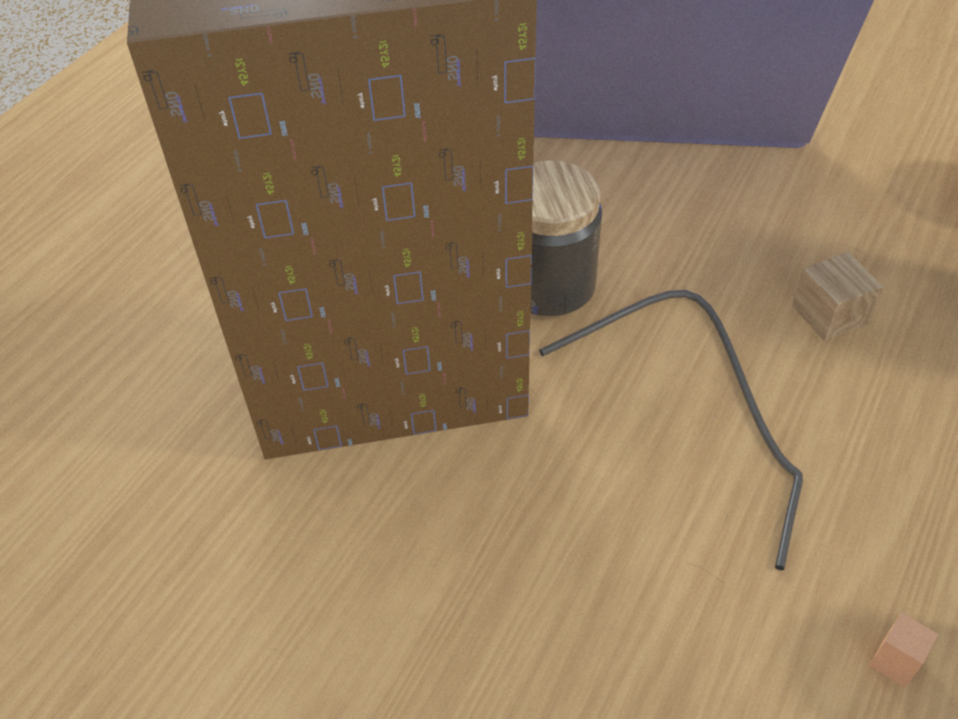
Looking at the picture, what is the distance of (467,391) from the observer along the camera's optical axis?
25.59 inches

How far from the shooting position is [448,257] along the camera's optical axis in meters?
0.56

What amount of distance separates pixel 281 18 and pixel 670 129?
48.5cm

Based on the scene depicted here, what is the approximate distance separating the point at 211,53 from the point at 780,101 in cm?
51.3

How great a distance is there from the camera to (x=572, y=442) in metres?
0.67

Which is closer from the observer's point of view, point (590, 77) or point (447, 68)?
point (447, 68)

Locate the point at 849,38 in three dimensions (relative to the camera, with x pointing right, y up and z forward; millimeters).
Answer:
(266, 230, 724)

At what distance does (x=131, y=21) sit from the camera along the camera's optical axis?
437mm

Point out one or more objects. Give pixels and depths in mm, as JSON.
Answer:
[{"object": "laptop", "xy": [690, 69], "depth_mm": 772}]

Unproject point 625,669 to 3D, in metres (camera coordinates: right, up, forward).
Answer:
(0.082, -0.175, 0.568)

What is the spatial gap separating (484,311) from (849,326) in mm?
289

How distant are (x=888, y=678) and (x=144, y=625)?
42.6 cm

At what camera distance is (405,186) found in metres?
0.51

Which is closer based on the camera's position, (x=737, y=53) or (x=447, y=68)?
(x=447, y=68)

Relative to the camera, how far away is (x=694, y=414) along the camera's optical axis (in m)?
0.68

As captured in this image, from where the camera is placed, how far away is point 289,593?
60.3cm

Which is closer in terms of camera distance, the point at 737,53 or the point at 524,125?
the point at 524,125

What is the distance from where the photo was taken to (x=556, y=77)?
2.613 ft
